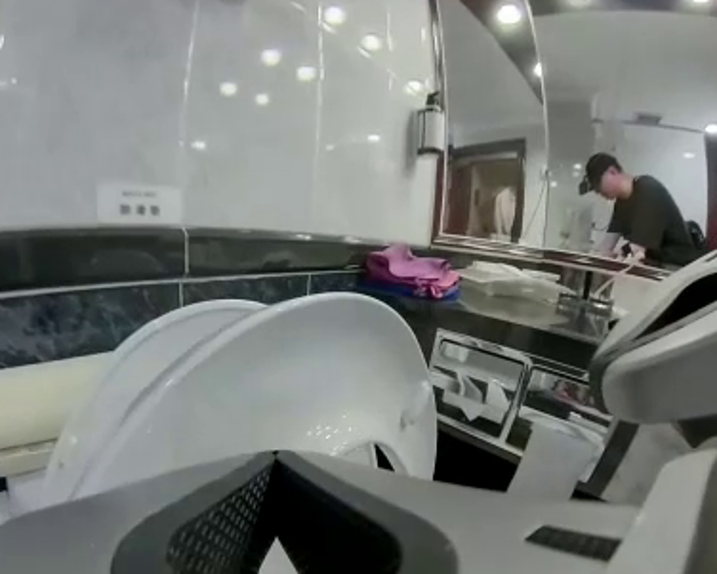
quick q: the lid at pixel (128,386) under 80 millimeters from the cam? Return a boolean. false
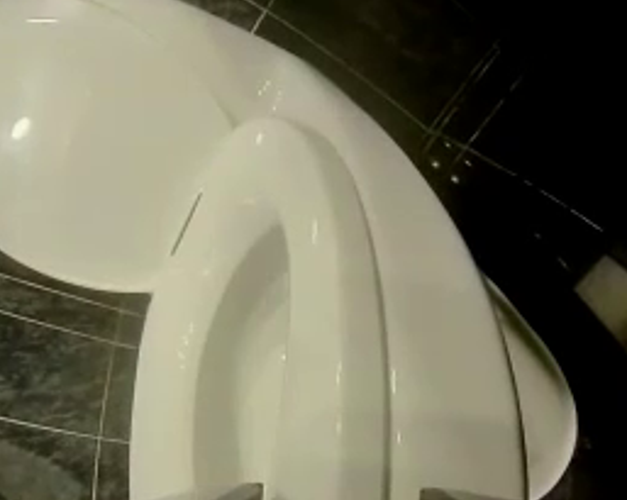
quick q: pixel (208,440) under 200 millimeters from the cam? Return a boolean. false
